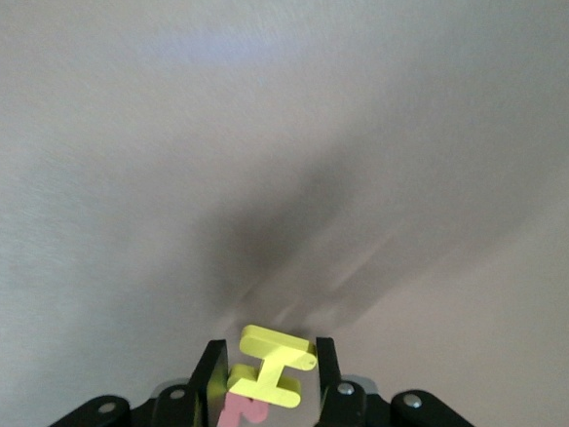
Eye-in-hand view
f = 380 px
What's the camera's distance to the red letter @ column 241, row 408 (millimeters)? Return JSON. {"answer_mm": 178}
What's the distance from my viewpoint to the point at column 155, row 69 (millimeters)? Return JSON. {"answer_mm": 138}
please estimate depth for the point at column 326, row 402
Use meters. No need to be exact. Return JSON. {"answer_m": 0.11}
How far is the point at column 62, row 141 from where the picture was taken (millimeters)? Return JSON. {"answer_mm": 141}
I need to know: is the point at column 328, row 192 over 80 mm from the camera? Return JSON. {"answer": true}
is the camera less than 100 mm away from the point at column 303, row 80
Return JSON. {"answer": false}
